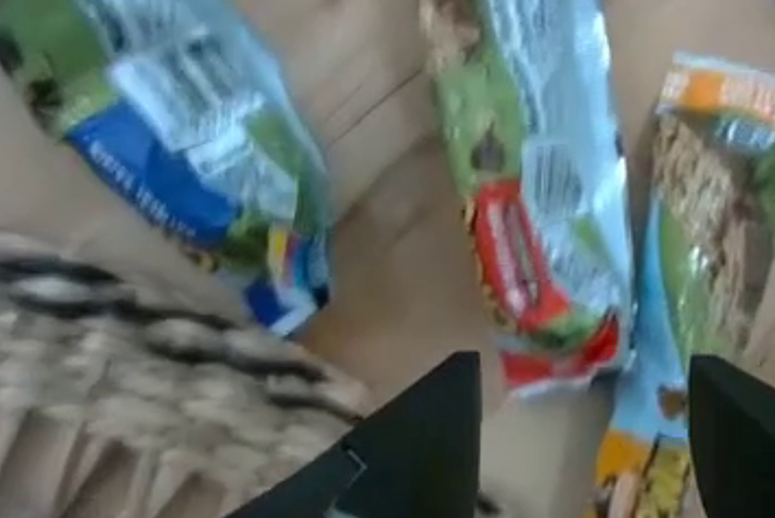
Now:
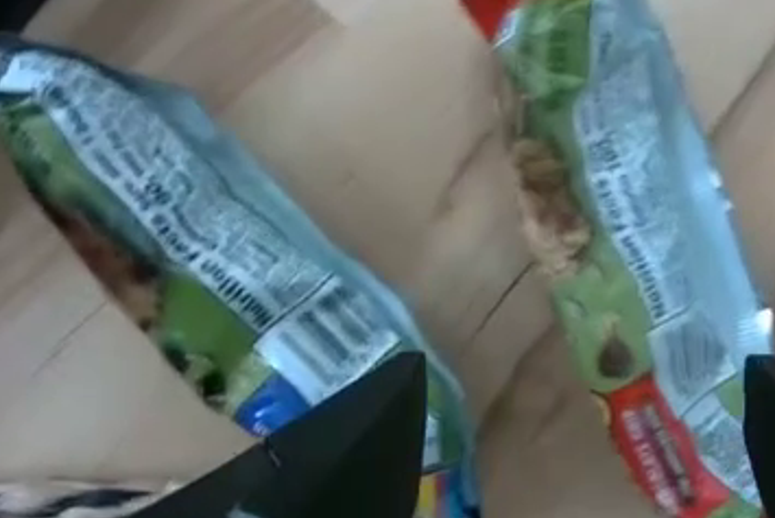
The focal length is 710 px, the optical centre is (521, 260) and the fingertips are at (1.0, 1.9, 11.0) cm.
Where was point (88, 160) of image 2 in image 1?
out of view
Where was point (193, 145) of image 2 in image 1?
out of view
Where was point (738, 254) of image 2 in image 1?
[607, 104]
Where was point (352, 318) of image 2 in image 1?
[221, 71]
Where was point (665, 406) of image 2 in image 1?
[525, 215]
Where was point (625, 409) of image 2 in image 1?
[490, 204]
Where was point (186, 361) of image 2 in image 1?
[18, 58]
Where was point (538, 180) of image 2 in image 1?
out of view
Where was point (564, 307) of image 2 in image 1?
[446, 96]
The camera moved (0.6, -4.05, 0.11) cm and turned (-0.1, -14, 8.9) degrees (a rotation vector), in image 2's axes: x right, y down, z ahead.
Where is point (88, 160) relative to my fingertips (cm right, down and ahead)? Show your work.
Match in image 1: out of view, so can't triangulate
Depth ~ 12.5 cm
Right of the camera = (x - centre x) * depth / focal length = (88 - 521) * 12.5 / 710 = -7.6 cm
Down from the camera = (y - centre y) * depth / focal length = (160 - 260) * 12.5 / 710 = -1.8 cm
Offset = (right, down, depth) - fingertips = (-7.6, -1.8, 12.5) - (1.0, 1.9, 11.0) = (-8.6, -3.7, 1.5) cm
Between the fingers? no
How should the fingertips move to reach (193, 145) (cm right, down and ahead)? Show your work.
Match in image 1: out of view, so can't triangulate
Depth ~ 13.8 cm
Right of the camera = (x - centre x) * depth / focal length = (193 - 521) * 13.8 / 710 = -6.4 cm
Down from the camera = (y - centre y) * depth / focal length = (145 - 260) * 13.8 / 710 = -2.2 cm
Offset = (right, down, depth) - fingertips = (-6.4, -2.2, 13.8) - (1.0, 1.9, 11.0) = (-7.4, -4.1, 2.8) cm
Between the fingers? no
